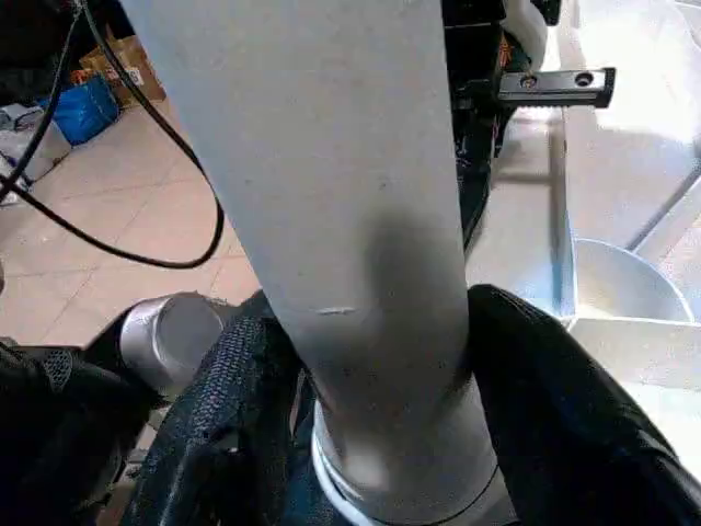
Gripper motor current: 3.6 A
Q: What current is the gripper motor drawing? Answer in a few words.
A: 3.6 A
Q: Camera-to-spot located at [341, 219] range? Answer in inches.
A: about 2.5 inches
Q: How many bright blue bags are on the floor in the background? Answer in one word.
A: One
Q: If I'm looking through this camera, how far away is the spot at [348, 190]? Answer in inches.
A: about 2.4 inches
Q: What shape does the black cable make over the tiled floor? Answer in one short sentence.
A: It curves in a loop.
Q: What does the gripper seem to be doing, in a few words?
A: Gripping a large pale object
